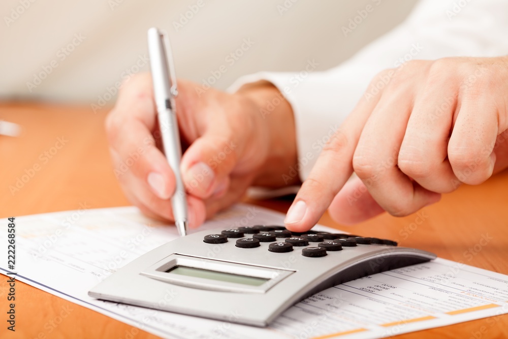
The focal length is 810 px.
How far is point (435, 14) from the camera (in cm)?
63.0
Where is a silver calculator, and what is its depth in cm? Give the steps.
Pixel: (248, 271)
Edges: (88, 294), (431, 253)
Size in the image = √((431 − 88)² + (294 − 253)²) = 345 px
Actual size ≈ 14.8 cm
Depth = focal length × actual size ÷ size in the image = 810 × 14.8 ÷ 345 = 34.7 cm
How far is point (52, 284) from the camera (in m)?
0.355
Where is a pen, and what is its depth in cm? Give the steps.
Pixel: (167, 117)
Edges: (154, 27), (183, 234)
Size in the image = √((183 − 154)² + (234 − 27)²) = 209 px
Actual size ≈ 12.7 cm
Depth = focal length × actual size ÷ size in the image = 810 × 12.7 ÷ 209 = 49.2 cm
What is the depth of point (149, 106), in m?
0.499
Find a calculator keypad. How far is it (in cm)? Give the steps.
Pixel: (293, 240)
Edges: (204, 237), (397, 244)
Size in the image = √((397 − 204)² + (244 − 237)²) = 193 px
Actual size ≈ 8.9 cm
Depth = focal length × actual size ÷ size in the image = 810 × 8.9 ÷ 193 = 37.4 cm
